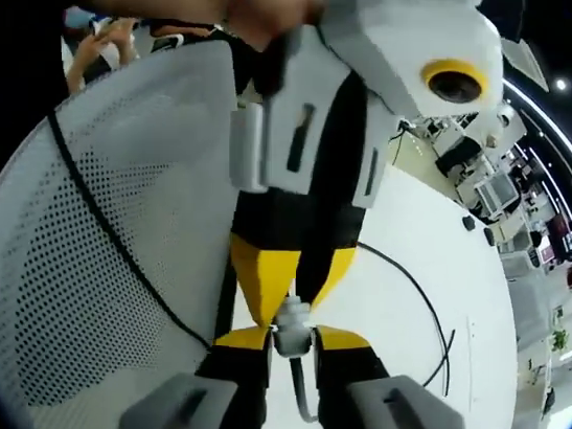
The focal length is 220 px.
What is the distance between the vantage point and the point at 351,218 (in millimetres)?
108

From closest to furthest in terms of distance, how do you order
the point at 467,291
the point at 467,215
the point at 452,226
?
the point at 467,291 → the point at 452,226 → the point at 467,215

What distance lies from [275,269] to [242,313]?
0.200 meters

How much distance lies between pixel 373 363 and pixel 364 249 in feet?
1.078

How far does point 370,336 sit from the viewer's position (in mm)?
282

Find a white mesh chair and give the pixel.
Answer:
(88,271)

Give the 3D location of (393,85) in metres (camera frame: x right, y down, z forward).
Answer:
(0.045, -0.056, 0.074)

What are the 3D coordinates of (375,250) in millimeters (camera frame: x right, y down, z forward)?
(165, 65, 379)

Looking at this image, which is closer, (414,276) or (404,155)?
(414,276)

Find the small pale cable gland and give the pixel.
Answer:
(294, 328)

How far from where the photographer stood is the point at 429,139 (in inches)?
146.97

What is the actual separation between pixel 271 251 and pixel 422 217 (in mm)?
578

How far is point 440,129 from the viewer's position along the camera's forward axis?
11.419ft

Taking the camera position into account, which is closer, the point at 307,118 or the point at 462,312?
the point at 307,118

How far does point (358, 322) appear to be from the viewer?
0.951 feet

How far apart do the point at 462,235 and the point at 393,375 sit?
22.63 inches

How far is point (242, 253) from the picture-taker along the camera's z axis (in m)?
0.085

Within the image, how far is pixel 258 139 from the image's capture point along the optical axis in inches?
2.61

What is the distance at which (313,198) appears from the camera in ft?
0.273
